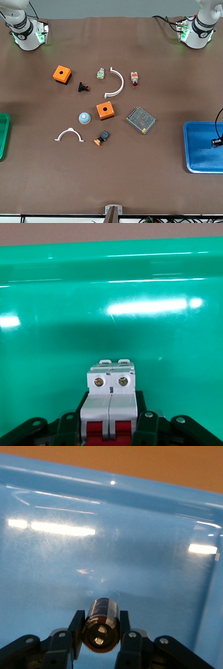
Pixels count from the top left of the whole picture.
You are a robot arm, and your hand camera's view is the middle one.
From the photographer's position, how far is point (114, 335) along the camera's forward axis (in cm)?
17.6

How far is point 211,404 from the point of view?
6.79 inches

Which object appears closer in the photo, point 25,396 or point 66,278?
point 66,278

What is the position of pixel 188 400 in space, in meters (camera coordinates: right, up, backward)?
(0.078, -0.066, -0.174)

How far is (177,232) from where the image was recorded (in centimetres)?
16.1

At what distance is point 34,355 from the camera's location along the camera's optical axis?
186 mm

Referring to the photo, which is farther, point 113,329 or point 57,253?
point 113,329

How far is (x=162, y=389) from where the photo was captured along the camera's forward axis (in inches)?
6.94

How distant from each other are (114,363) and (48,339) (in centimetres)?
6.9

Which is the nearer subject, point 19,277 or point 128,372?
point 128,372

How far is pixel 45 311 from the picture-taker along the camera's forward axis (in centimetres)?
18.0

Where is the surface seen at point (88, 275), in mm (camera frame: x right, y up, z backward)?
(-20, 53, -163)

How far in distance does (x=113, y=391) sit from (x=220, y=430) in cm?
12.7

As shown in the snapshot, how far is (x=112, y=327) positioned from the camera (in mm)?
176

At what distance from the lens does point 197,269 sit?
0.492ft

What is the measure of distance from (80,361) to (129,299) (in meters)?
0.08

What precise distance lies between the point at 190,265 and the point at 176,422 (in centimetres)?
12.2
